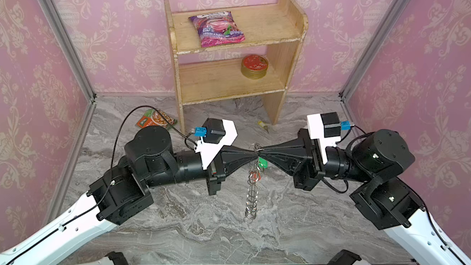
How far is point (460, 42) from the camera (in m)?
0.720
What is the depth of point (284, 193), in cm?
92.4
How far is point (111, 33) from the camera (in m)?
1.032
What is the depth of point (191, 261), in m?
0.788
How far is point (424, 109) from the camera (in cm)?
82.9
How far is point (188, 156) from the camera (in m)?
0.465
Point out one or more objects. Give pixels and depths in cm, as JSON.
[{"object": "purple snack bag", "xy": [219, 28], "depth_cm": 77.2}, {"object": "round red-lid tin", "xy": [254, 67], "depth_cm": 98.0}, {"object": "wooden two-tier shelf", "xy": [255, 51], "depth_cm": 109.1}]
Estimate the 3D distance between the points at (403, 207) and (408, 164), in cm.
8.9
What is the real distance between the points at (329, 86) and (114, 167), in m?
1.113
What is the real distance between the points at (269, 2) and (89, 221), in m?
0.879
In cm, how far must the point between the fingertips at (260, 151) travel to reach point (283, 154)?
4.2
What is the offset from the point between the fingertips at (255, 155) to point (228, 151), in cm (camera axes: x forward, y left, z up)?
-2.4, 5.4, 1.0
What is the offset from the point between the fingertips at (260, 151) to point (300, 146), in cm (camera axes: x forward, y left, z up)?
-1.9, -6.8, 1.1
